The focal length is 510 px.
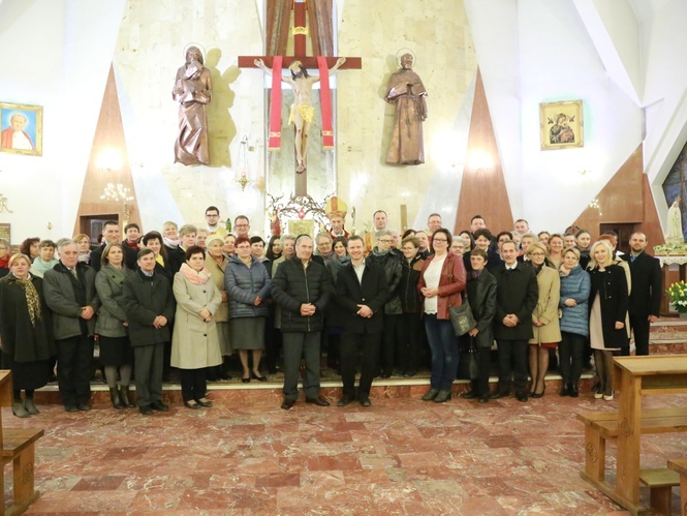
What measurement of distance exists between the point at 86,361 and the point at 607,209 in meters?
10.6

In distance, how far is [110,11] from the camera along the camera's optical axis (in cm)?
1112

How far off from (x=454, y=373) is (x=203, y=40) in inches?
364

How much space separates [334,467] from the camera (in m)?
3.24

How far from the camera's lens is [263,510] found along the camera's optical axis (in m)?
2.70

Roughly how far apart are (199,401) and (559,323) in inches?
141

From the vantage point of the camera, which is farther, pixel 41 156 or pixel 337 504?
pixel 41 156

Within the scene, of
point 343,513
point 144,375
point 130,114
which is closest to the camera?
point 343,513

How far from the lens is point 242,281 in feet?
16.0

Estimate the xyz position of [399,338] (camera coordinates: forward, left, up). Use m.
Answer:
(5.30, -0.58, -0.84)

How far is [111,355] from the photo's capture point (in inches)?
176

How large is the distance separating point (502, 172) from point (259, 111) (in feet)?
18.3

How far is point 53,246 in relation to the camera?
4.81 metres

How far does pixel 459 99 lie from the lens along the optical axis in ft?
37.3

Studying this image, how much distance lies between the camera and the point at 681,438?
383 centimetres

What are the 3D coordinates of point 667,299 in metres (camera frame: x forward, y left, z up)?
(8.49, -5.35, -0.68)

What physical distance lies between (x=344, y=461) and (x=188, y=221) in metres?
8.38

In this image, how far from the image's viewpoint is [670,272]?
9.90 meters

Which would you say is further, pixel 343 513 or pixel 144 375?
pixel 144 375

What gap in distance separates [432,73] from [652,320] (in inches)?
295

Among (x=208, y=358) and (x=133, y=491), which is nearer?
(x=133, y=491)

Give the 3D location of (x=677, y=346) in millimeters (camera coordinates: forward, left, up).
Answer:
(7058, -4572, -1219)

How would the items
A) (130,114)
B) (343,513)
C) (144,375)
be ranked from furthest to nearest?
1. (130,114)
2. (144,375)
3. (343,513)
